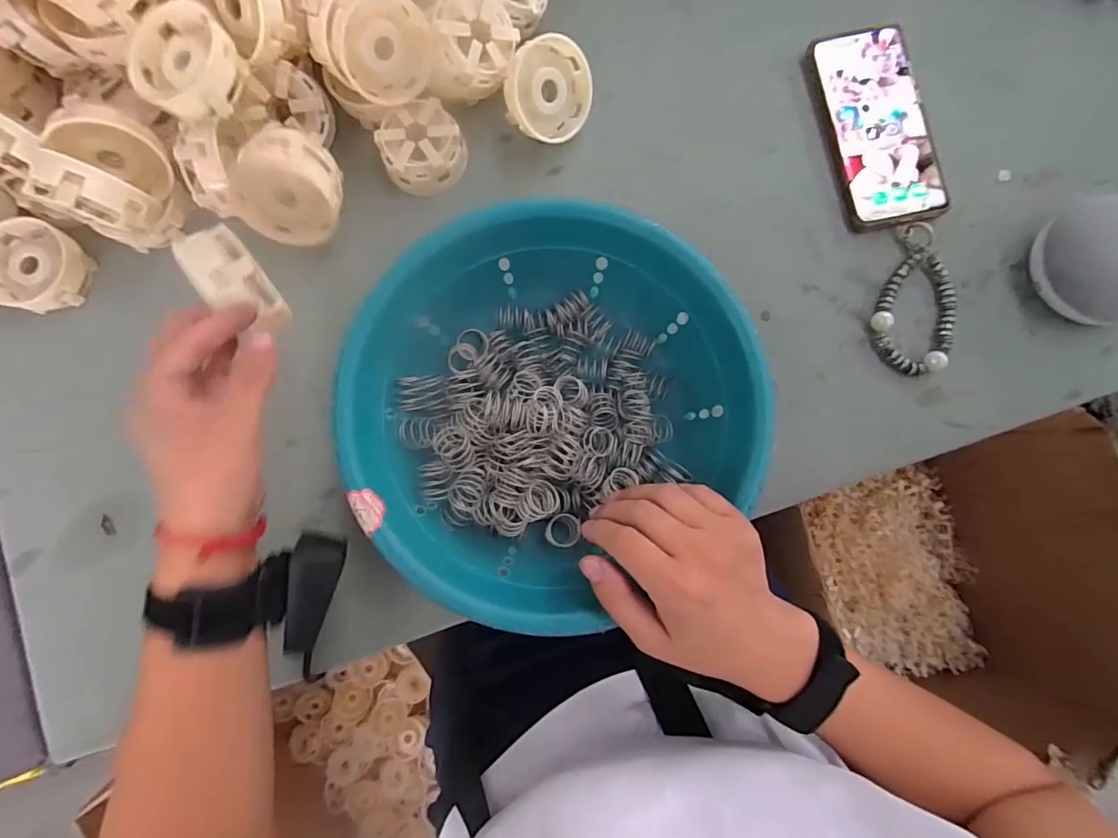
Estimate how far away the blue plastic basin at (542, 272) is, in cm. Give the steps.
Edges: (333, 418), (774, 418)
True size parallel to the image plane ~ 30.4 cm
Apparent size = 774 - 333 = 441 px
Focal length ~ 500 px
Distance = focal length * true size / apparent size = 500 * 30.4 / 441 = 34.5 cm
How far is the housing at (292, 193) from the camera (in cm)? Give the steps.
Edges: (286, 127), (286, 245)
True size parallel to the image plane ~ 8.7 cm
Apparent size = 245 - 127 = 118 px
Distance = focal length * true size / apparent size = 500 * 8.7 / 118 = 36.9 cm
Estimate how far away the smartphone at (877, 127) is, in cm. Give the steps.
Edges: (848, 33), (902, 224)
True size parallel to the image plane ~ 16.5 cm
Apparent size = sqrt((902 - 848)**2 + (224 - 33)**2) = 198 px
Distance = focal length * true size / apparent size = 500 * 16.5 / 198 = 41.7 cm
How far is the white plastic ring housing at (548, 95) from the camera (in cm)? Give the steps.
Edges: (550, 33), (550, 144)
True size parallel to the image plane ~ 8.6 cm
Apparent size = 144 - 33 = 111 px
Distance = focal length * true size / apparent size = 500 * 8.6 / 111 = 38.7 cm
